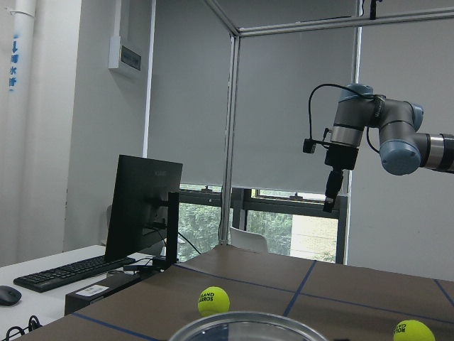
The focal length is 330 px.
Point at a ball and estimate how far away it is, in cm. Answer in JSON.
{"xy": [213, 298], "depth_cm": 68.5}
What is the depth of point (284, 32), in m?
1.348
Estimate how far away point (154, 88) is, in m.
2.872
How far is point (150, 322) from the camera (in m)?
0.666
